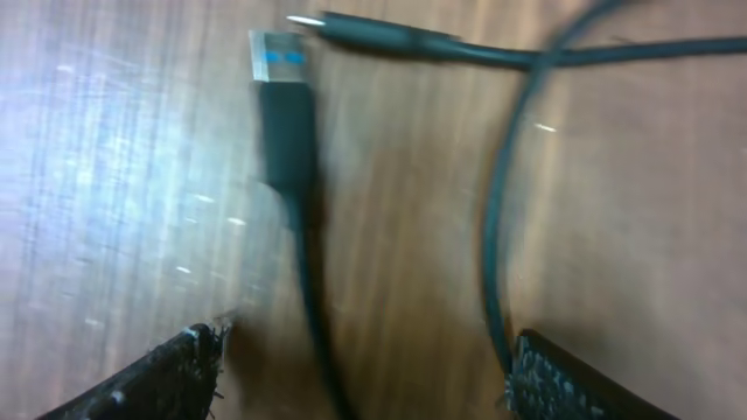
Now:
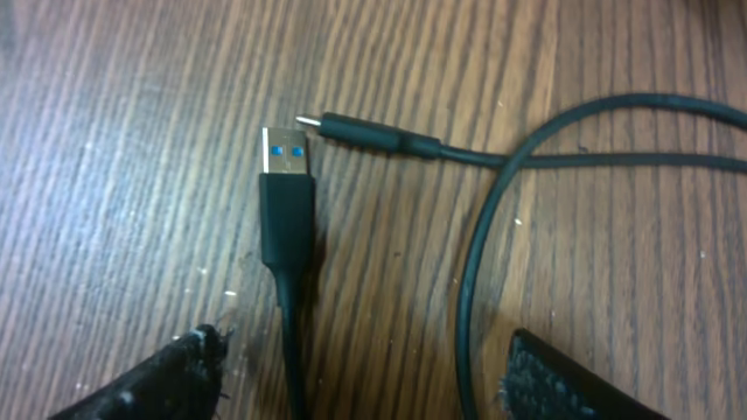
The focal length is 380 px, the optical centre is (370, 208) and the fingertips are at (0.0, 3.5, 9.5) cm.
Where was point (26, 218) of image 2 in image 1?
[7, 153]
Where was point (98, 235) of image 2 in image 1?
[87, 166]
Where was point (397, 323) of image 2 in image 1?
[418, 247]
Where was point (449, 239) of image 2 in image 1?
[472, 152]
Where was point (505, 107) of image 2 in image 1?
out of view
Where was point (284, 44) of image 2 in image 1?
out of view
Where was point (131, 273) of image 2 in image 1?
[126, 205]
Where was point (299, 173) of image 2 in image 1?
[296, 81]
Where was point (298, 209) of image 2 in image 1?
[298, 122]
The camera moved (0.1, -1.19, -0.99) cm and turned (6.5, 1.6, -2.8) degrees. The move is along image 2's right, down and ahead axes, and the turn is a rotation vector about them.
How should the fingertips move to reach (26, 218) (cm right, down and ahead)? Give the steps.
In image 1: (7, 153)
Lens distortion: small
Corrected for the turn = (7, 153) rotated by (-6.5, -1.6, 2.8) degrees = (-7, 177)
Shift in y = 177 − 218 = -41 px
Pixels from centre = 177 − 208 = -31 px
Depth = (focal length × move down − pixels from centre × move ahead) ÷ shift = (380 × (-1.19) − (-31) × (-0.99)) ÷ (-41) = (-452.2 − 30.69) ÷ (-41) = -482.89 ÷ (-41) = 11.8 cm
Right of the camera = (x − centre x) × depth ÷ focal length = (26 − 370) × 11.8 ÷ 380 = -10.7 cm
Down from the camera = (y − centre y) × depth ÷ focal length = (218 − 208) × 11.8 ÷ 380 = 0.3 cm
Offset = (right, down, depth) − fingertips = (-10.7, 0.3, 11.8) − (0.0, 3.5, 9.5) = (-10.7, -3.2, 2.3) cm
Between the fingers? no
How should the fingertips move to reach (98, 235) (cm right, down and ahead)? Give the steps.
In image 1: (87, 166)
Lens distortion: small
Corrected for the turn = (87, 166) rotated by (-6.5, -1.6, 2.8) degrees = (74, 195)
Shift in y = 195 − 235 = -40 px
Pixels from centre = 195 − 208 = -13 px
Depth = (focal length × move down − pixels from centre × move ahead) ÷ shift = (380 × (-1.19) − (-13) × (-0.99)) ÷ (-40) = (-452.2 − 12.87) ÷ (-40) = -465.07 ÷ (-40) = 11.6 cm
Right of the camera = (x − centre x) × depth ÷ focal length = (98 − 370) × 11.6 ÷ 380 = -8.3 cm
Down from the camera = (y − centre y) × depth ÷ focal length = (235 − 208) × 11.6 ÷ 380 = 0.8 cm
Offset = (right, down, depth) − fingertips = (-8.3, 0.8, 11.6) − (0.0, 3.5, 9.5) = (-8.3, -2.7, 2.1) cm
Between the fingers? no
